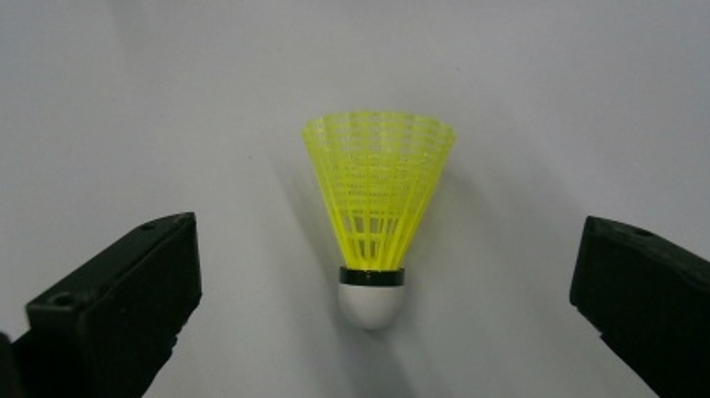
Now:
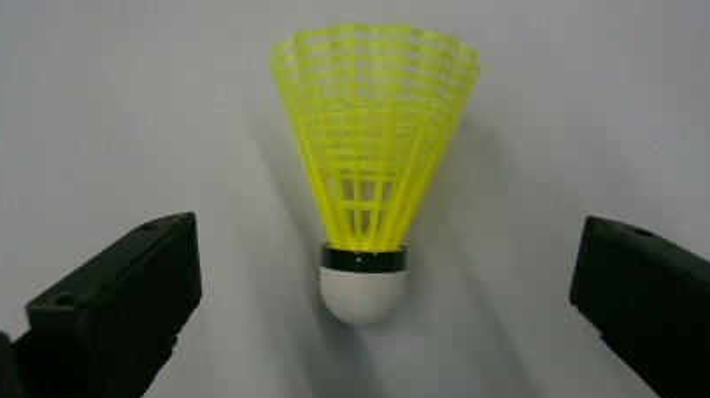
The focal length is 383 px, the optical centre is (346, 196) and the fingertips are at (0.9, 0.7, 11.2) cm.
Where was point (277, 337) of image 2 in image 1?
[303, 341]
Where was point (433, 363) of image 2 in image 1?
[428, 359]
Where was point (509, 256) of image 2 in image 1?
[486, 275]
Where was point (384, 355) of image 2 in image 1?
[390, 353]
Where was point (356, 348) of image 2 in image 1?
[366, 348]
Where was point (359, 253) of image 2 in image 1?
[368, 272]
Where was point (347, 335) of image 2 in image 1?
[359, 337]
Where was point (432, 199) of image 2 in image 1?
[422, 232]
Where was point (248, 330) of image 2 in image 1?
[278, 337]
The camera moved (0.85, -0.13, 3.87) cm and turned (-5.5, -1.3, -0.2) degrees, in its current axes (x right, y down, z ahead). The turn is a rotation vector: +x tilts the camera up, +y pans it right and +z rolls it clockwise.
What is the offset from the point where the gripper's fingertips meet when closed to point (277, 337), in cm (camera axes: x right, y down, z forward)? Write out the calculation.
Same point in image 1: (303, 341)
Lens distortion: small
Without the rotation = (303, 341) rotated by (5.5, 1.3, 0.2) degrees = (313, 300)
Disparity in y = 300 - 337 = -37 px
Pixels from centre = 300 - 196 = 104 px
Depth = (focal length * move down - pixels from centre * move ahead) / disparity = (383 * (-0.13) - 104 * 3.87) / (-37) = (-49.79 - 402.48) / (-37) = -452.27 / (-37) = 12.2 cm
Right of the camera = (x - centre x) * depth / focal length = (277 - 346) * 12.2 / 383 = -2.2 cm
Down from the camera = (y - centre y) * depth / focal length = (337 - 196) * 12.2 / 383 = 4.5 cm
Offset = (right, down, depth) - fingertips = (-2.2, 4.5, 12.2) - (0.9, 0.7, 11.2) = (-3.1, 3.8, 1.0) cm
If I closed now, would that point be between the fingertips? no
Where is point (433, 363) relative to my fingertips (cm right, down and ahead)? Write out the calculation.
Same point in image 1: (428, 359)
Lens distortion: small
Without the rotation = (428, 359) rotated by (5.5, 1.3, 0.2) degrees = (434, 318)
Disparity in y = 318 - 363 = -45 px
Pixels from centre = 318 - 196 = 122 px
Depth = (focal length * move down - pixels from centre * move ahead) / disparity = (383 * (-0.13) - 122 * 3.87) / (-45) = (-49.79 - 472.14) / (-45) = -521.93 / (-45) = 11.6 cm
Right of the camera = (x - centre x) * depth / focal length = (433 - 346) * 11.6 / 383 = 2.6 cm
Down from the camera = (y - centre y) * depth / focal length = (363 - 196) * 11.6 / 383 = 5.1 cm
Offset = (right, down, depth) - fingertips = (2.6, 5.1, 11.6) - (0.9, 0.7, 11.2) = (1.7, 4.4, 0.4) cm
If I closed now, would that point be between the fingertips? no
